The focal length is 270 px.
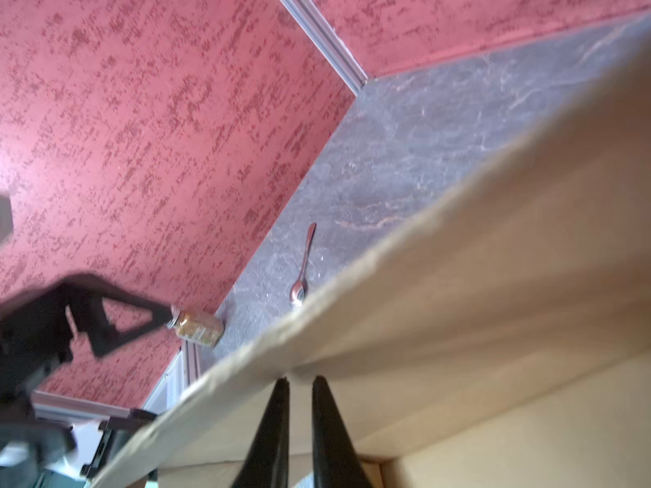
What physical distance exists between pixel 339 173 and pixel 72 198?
0.54 metres

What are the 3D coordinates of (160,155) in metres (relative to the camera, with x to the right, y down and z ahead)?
(-0.356, -0.179, 0.551)

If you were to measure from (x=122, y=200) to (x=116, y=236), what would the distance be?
7.7cm

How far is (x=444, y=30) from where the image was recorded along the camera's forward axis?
46.7 centimetres

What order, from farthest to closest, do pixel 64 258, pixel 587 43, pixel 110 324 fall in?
pixel 64 258 > pixel 587 43 > pixel 110 324

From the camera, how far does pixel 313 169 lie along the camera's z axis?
25.12 inches

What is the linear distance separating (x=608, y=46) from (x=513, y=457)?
371 mm

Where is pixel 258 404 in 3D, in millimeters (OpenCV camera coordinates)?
(-27, 59, 107)

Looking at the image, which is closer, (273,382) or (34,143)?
(273,382)

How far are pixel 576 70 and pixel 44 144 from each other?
798mm

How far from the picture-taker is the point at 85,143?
1.581 ft

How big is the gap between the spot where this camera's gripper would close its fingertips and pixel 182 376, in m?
0.67

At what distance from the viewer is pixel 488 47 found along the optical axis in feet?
1.43

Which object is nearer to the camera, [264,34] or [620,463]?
[620,463]

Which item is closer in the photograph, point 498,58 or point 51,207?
point 498,58

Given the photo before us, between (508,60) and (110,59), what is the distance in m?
0.65

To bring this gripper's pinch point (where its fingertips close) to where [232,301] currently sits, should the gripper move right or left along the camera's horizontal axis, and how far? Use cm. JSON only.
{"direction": "left", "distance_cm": 20.9}

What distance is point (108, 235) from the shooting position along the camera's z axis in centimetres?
54.8

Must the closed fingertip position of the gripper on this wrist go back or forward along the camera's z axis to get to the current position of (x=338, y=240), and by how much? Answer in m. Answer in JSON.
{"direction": "forward", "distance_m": 0.361}

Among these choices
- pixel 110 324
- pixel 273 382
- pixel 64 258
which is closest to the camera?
pixel 273 382

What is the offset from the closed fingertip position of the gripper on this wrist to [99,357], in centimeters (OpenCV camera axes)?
(-17.4, 3.7, 10.9)

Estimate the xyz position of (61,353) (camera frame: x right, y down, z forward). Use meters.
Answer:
(-0.201, 0.078, 0.188)

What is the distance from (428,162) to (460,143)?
0.04m

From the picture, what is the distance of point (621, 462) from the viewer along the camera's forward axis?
0.18m

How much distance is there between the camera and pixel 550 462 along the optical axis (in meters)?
0.19

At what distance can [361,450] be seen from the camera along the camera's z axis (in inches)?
8.17

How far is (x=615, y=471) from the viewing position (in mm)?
177
